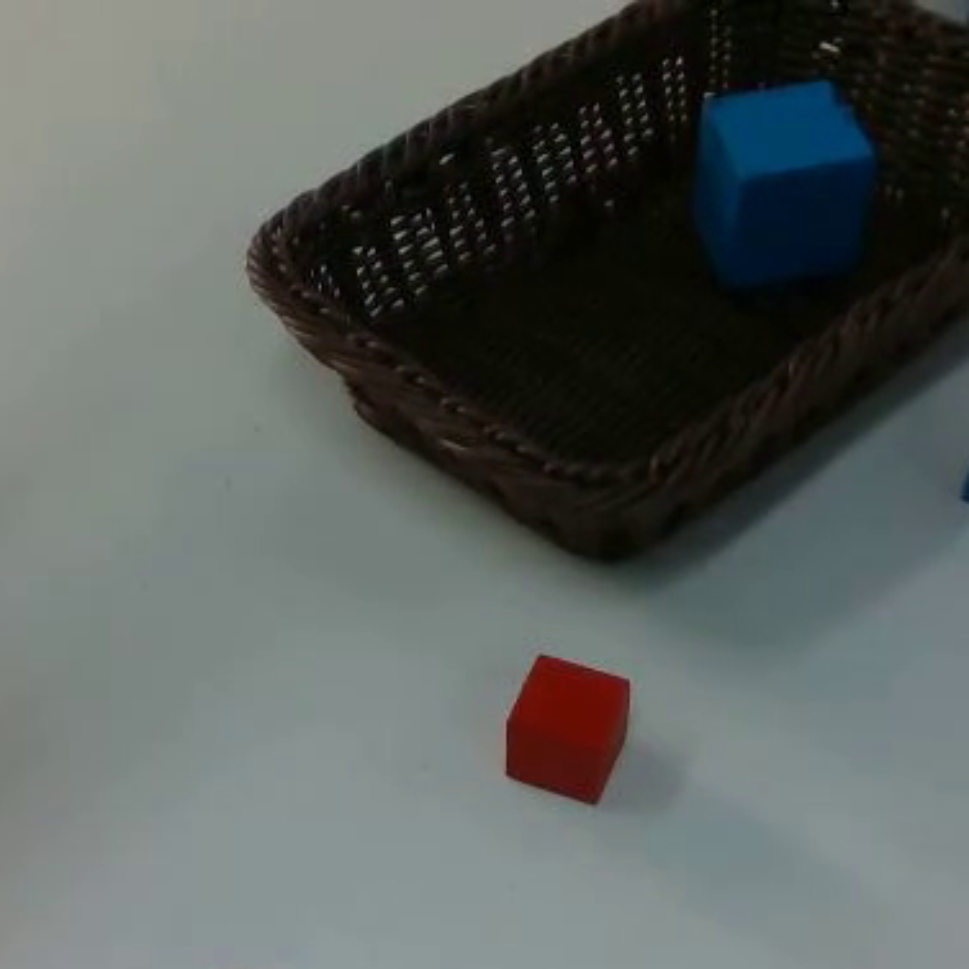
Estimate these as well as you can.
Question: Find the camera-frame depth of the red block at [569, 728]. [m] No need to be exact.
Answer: 0.45

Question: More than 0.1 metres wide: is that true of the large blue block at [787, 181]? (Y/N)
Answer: N

